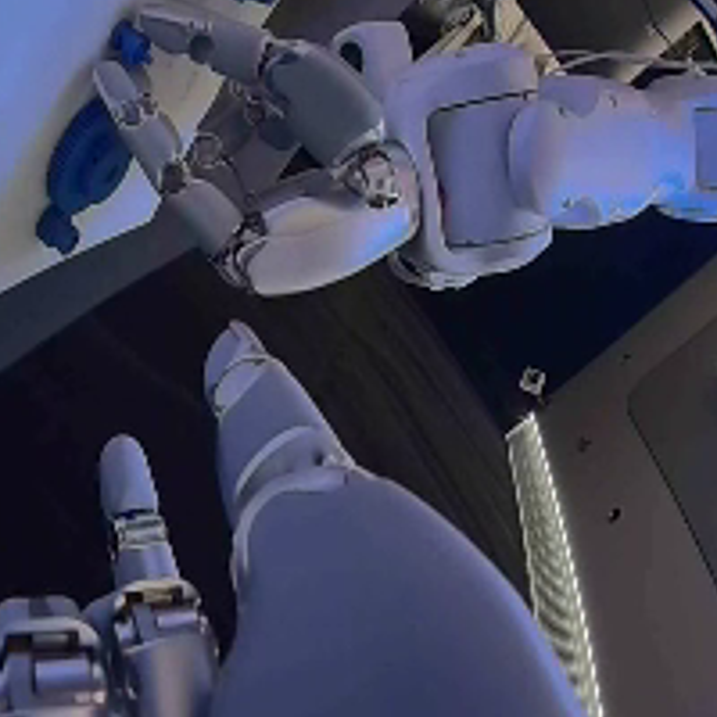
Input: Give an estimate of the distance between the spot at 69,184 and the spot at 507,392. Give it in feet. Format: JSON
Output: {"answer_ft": 10.7}
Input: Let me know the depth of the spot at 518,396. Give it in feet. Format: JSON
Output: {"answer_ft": 10.7}
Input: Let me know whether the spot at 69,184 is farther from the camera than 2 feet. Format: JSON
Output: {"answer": false}
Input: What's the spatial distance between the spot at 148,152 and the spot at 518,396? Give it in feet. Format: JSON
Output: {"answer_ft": 10.8}
